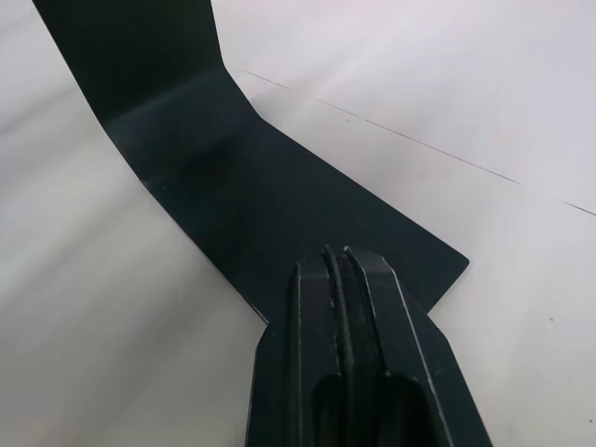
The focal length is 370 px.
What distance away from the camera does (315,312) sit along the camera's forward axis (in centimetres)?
6.5

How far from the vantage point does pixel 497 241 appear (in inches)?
4.57

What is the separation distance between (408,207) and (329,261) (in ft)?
0.17

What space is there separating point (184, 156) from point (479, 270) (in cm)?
10.5

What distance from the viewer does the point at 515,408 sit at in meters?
0.09

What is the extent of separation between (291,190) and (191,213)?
0.110 ft

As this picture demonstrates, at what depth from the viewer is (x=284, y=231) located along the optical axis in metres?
0.11

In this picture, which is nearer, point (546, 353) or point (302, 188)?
point (546, 353)

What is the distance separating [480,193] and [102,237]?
0.424ft

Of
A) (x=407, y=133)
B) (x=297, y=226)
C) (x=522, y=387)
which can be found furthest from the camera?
(x=407, y=133)

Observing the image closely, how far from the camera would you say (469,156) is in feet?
0.46

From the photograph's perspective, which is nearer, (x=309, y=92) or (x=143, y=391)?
(x=143, y=391)

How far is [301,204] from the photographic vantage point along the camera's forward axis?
0.397 feet

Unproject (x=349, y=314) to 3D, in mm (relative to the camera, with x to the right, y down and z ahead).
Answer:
(9, 16, 65)

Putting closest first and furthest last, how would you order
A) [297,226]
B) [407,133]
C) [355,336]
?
[355,336]
[297,226]
[407,133]

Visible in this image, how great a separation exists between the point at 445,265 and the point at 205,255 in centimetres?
7.2

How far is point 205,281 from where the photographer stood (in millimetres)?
108

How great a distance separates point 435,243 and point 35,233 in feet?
0.43

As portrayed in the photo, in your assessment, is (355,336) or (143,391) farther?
(143,391)

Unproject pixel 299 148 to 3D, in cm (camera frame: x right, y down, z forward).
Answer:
(0.0, -2.8, 13.8)

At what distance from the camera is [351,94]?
0.535 ft

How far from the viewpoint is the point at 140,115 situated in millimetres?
130

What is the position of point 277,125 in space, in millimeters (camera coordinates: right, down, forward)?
(-8, -40, 152)
